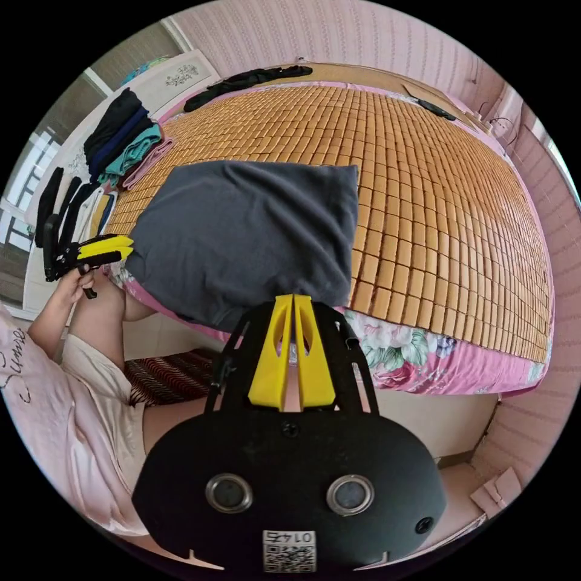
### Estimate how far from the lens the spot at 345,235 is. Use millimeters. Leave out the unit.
190

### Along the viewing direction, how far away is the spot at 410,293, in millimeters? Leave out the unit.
186

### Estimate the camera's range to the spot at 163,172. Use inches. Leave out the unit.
13.1

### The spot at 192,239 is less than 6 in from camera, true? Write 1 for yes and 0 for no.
0

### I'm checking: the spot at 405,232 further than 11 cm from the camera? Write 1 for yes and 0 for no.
1

